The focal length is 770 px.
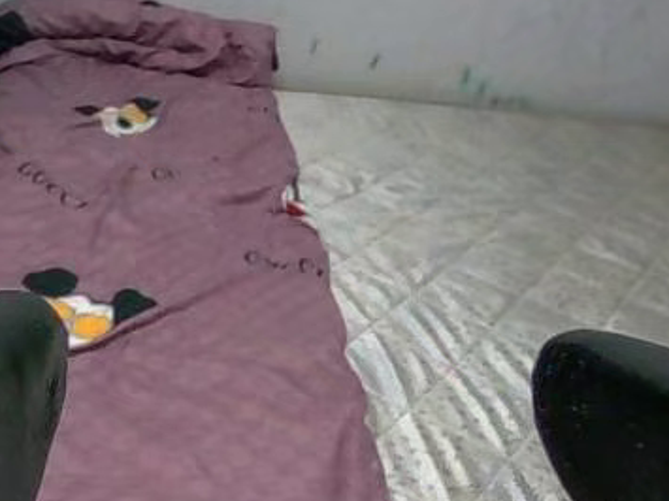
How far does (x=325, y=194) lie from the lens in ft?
3.536

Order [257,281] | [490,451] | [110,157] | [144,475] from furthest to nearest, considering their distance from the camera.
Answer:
[110,157], [257,281], [490,451], [144,475]

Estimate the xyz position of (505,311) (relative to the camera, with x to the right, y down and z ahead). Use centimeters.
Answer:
(19.4, 7.1, 89.5)

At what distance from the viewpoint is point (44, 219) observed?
2.756 feet

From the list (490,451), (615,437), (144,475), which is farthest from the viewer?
(490,451)

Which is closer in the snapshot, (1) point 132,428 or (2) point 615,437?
(2) point 615,437

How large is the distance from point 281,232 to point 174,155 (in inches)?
8.72

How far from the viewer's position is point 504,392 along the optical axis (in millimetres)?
762

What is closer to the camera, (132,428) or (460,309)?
(132,428)

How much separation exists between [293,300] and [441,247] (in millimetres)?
278

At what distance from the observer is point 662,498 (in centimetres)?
7.7

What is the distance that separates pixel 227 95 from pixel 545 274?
0.571 meters

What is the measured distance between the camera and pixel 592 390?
9.0cm

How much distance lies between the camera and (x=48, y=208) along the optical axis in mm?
862

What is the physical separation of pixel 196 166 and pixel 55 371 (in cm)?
93.7

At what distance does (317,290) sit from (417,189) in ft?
1.231

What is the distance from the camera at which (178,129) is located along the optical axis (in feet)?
3.607

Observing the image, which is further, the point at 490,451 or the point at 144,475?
the point at 490,451

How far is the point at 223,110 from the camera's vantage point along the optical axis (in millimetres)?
1186

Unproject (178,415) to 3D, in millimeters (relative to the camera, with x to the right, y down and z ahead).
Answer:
(-130, 137, 619)

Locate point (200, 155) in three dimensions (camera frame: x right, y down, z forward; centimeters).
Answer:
(-18.3, -12.8, 104.1)

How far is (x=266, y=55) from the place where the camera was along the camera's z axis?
128.8 centimetres

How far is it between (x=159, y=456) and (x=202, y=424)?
0.165ft
